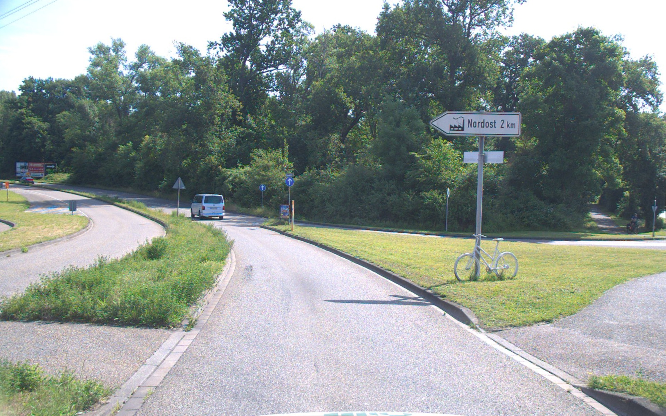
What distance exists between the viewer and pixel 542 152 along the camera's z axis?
5328 centimetres

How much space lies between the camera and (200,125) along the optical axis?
70.3 m

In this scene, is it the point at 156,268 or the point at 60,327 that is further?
the point at 156,268

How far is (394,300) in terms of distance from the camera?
10740mm

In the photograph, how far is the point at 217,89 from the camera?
2573 inches

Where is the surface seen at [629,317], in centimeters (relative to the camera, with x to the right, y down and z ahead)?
(446, 165, 859)

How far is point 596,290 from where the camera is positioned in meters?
11.1

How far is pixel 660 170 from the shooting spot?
180 feet

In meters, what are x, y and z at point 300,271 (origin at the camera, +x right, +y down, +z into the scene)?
(-1.04, 1.76, 15.37)

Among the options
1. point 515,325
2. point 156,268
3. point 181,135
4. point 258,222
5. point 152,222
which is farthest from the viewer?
point 181,135

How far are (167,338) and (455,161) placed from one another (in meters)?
39.6

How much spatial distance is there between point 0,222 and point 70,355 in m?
36.5

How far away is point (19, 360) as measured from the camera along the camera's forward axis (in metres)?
5.63

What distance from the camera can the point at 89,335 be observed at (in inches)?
266

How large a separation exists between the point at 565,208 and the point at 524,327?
122ft

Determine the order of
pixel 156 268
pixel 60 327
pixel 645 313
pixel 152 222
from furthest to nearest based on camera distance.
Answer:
1. pixel 152 222
2. pixel 156 268
3. pixel 645 313
4. pixel 60 327

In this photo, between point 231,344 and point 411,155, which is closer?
point 231,344

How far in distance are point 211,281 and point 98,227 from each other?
28026mm

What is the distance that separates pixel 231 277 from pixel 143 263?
2055 mm

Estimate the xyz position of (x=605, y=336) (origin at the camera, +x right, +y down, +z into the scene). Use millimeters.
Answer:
(3510, 1657, 7356)

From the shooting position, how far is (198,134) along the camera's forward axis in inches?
2730

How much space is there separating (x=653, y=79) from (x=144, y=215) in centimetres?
4487
